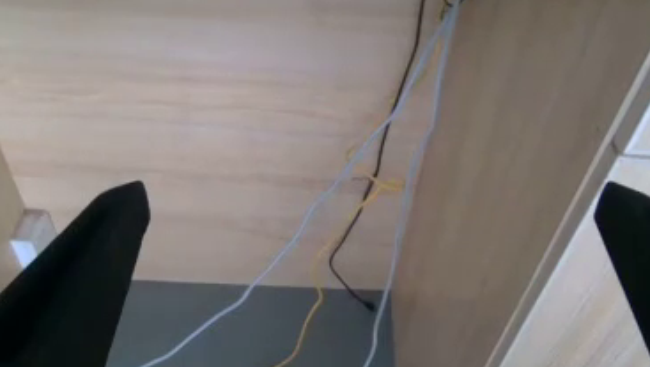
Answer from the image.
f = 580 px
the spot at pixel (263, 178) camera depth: 1123 mm
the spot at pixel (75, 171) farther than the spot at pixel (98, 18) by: 206 mm
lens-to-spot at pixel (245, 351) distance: 1210 mm
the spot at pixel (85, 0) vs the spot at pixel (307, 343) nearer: the spot at pixel (85, 0)
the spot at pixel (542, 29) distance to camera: 555 mm
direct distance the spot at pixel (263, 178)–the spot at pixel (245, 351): 370 mm
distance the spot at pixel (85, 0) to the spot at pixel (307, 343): 752 mm
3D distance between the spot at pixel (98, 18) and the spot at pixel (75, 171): 330 mm
